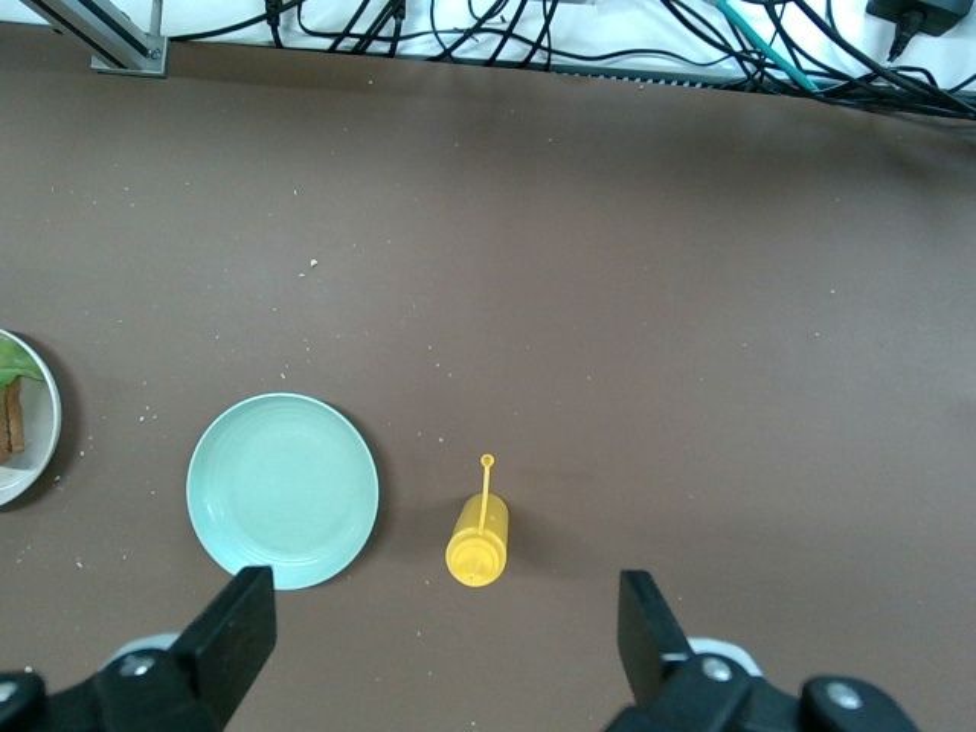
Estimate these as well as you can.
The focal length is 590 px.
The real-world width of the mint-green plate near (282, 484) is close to 19.4 centimeters.
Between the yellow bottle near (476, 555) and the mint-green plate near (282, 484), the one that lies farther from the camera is the mint-green plate.
